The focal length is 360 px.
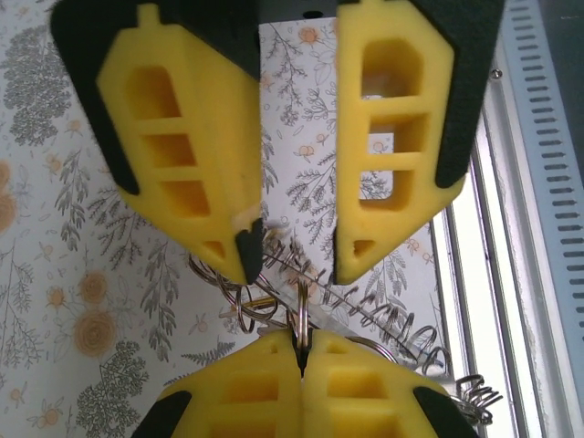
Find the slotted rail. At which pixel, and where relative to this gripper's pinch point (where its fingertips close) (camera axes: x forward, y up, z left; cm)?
[538,182], offset (21.2, 6.6, -21.0)

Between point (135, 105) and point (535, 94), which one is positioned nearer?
point (135, 105)

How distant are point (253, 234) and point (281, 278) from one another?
22.3 centimetres

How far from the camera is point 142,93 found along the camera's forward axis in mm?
71

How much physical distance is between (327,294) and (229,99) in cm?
24.5

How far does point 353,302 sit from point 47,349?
285mm

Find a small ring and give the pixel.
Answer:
[301, 315]

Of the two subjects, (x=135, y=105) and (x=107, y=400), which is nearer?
(x=135, y=105)

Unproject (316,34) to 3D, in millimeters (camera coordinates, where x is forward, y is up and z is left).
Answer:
(367, 192, -22)

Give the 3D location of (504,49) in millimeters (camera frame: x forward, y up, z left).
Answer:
(337, 163, -200)

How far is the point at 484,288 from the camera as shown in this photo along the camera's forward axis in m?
0.293

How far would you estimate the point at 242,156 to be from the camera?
3.64 inches

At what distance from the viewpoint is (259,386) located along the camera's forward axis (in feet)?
0.231

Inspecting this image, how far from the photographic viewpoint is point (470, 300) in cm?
29.2

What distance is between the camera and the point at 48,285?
0.341 meters

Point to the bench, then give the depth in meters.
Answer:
(82,228), 0.350 meters

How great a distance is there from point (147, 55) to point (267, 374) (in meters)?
0.064

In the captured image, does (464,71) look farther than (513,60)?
No

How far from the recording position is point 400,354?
0.948 feet

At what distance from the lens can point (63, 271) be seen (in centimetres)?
34.2
